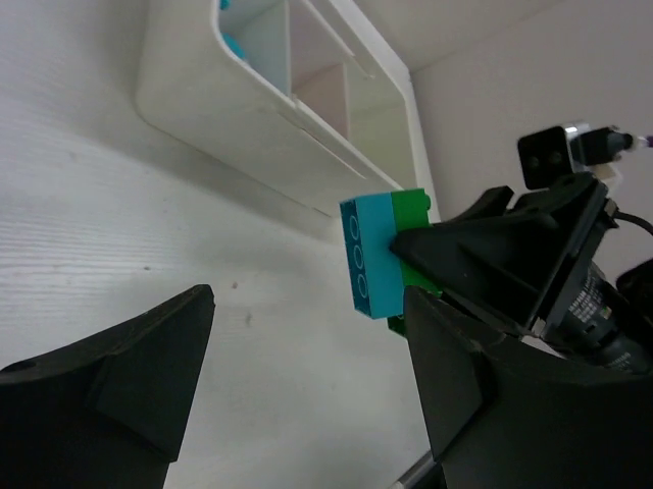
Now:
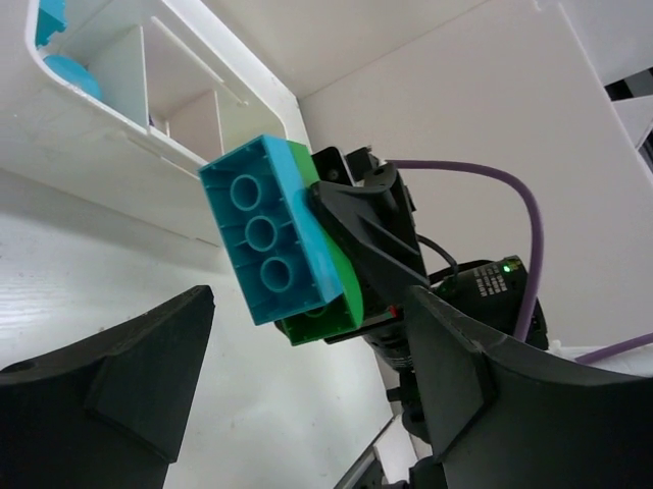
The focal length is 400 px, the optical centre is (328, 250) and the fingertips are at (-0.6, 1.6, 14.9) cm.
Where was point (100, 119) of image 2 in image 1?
[258, 93]
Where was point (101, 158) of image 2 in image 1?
[250, 128]
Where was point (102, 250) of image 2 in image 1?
[234, 211]
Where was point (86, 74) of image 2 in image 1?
[238, 48]
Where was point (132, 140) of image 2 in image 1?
[280, 113]
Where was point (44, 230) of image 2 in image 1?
[195, 190]
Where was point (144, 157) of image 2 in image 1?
[286, 129]
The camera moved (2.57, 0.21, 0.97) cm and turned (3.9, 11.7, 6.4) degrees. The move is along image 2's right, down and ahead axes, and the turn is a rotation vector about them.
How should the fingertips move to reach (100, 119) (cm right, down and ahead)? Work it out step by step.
Same point in image 1: (258, 93)
Lens distortion: small
With the camera's turn undone = (258, 93) rotated by (-3.9, -11.7, -6.4) degrees = (156, 129)
Disparity in x = 156 − 100 = 56 px
Pixels from centre = 156 − 328 = -172 px
Depth = (focal length × move right − pixels from centre × move ahead) / disparity = (400 × 2.57 − (-172) × 0.97) / 56 = (1028 − (-166.84)) / 56 = 1194.84 / 56 = 21.3 cm
Right of the camera ≈ -12.3 cm
Down from the camera ≈ -7.1 cm
Offset = (right, down, depth) − fingertips = (-12.3, -7.1, 21.3) − (-0.6, 1.6, 14.9) = (-11.7, -8.7, 6.4) cm
Would closing now pinch that exact spot? no
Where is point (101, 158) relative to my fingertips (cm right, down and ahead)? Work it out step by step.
Same point in image 1: (250, 128)
Lens distortion: small
With the camera's turn undone = (250, 128) rotated by (-3.9, -11.7, -6.4) degrees = (150, 165)
Disparity in x = 150 − 101 = 49 px
Pixels from centre = 150 − 328 = -178 px
Depth = (focal length × move right − pixels from centre × move ahead) / disparity = (400 × 2.57 − (-178) × 0.97) / 49 = (1028 − (-172.66)) / 49 = 1200.66 / 49 = 24.5 cm
Right of the camera ≈ -14.1 cm
Down from the camera ≈ -5.7 cm
Offset = (right, down, depth) − fingertips = (-14.1, -5.7, 24.5) − (-0.6, 1.6, 14.9) = (-13.5, -7.3, 9.6) cm
Would closing now pinch that exact spot? no
